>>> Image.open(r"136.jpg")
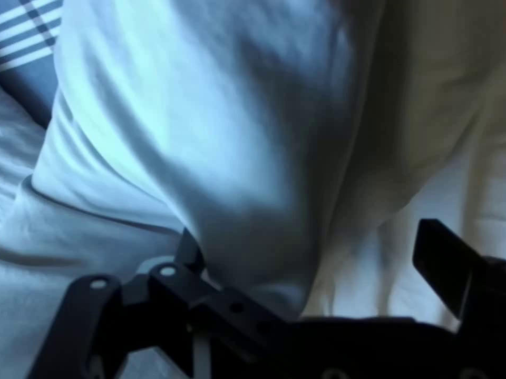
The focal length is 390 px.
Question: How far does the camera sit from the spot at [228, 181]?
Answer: 5.4 in

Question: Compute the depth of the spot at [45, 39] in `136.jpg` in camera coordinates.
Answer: 11.8 in

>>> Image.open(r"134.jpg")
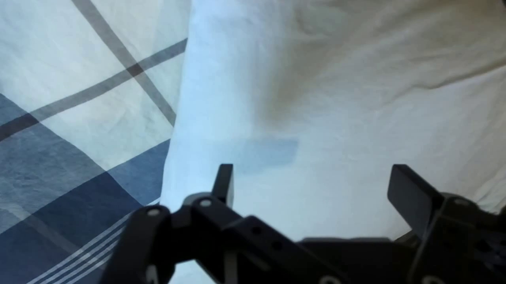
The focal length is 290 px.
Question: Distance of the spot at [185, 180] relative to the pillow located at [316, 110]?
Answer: 4.3 in

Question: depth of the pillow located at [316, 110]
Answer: 7.7 in

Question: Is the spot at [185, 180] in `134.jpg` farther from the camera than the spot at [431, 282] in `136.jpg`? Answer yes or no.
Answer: yes

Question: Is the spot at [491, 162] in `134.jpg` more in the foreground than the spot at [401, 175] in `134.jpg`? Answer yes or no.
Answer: no

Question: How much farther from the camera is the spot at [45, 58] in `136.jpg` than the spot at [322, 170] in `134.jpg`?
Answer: 3.4 in

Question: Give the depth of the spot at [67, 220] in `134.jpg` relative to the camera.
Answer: 10.7 in

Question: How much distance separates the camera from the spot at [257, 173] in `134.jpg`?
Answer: 8.3 in

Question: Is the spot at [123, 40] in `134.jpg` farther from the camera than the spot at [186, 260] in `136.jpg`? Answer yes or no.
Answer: yes

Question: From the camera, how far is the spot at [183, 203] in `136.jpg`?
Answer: 5.5 in

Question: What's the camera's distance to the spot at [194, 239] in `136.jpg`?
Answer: 5.4 in

